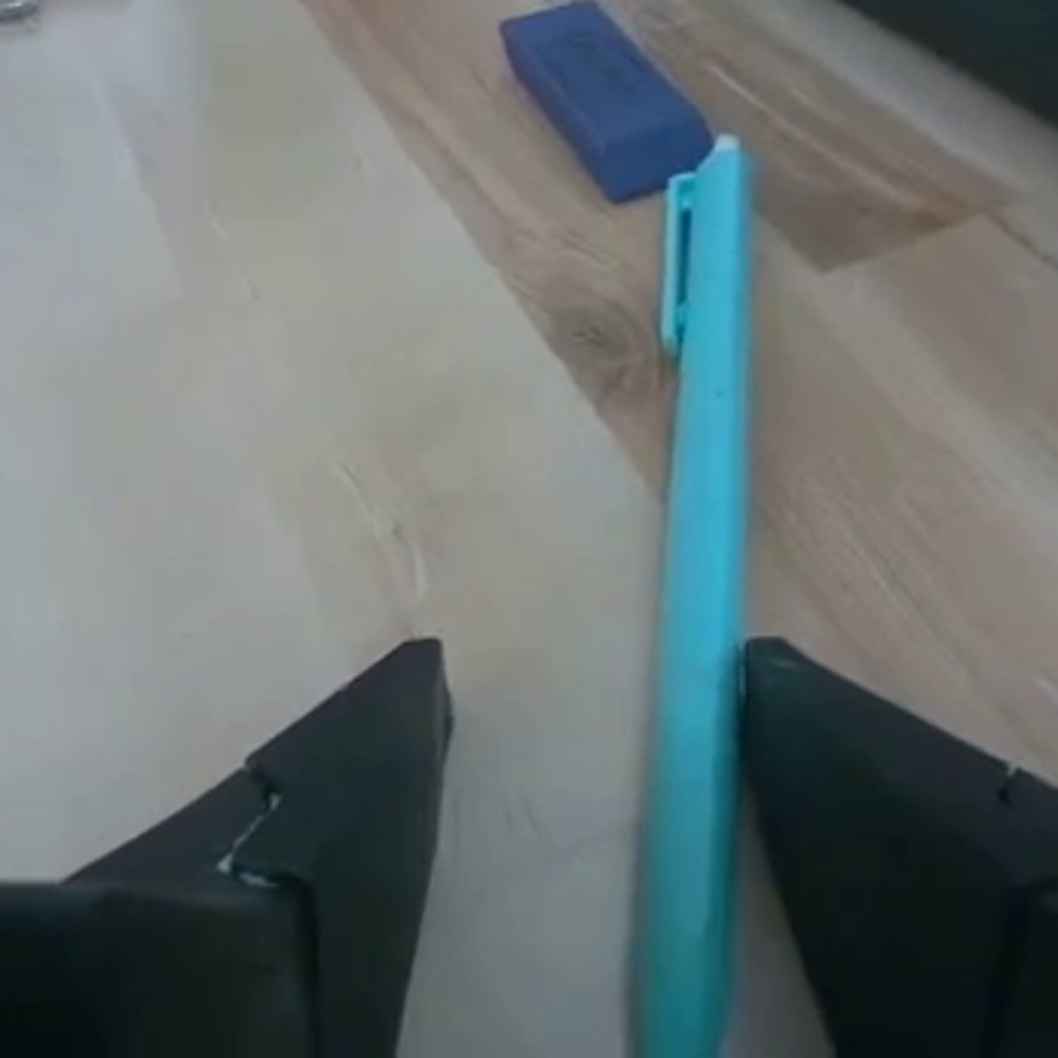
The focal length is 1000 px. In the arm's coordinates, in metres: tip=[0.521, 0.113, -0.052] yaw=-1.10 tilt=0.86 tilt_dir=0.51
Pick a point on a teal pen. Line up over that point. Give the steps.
Teal pen: pixel (695, 539)
Going straight down, the gripper lands at: (593, 680)
Gap right in the image ≈ 0.006 m
Gap up in the image ≈ -0.004 m
Image right, in the arm's axes = (cos(yaw), sin(yaw)) = (cos(-1.10), sin(-1.10)) = (0.454, -0.891)
Image up, in the arm's axes = (-sin(yaw), cos(yaw)) = (0.891, 0.454)
Move = gap right × image right + gap up × image up = 0.006 × (0.454, -0.891) + (-0.004) × (0.891, 0.454) = (-0.001, -0.007) m
Goal = tip + move = (0.521, 0.113) + (-0.001, -0.007) = (0.520, 0.106) m
Distance to move = √((-0.001)² + (-0.007)²) = 0.007 m
Lined up already (within 0.02 m)? 0.007 < 0.02, so yes
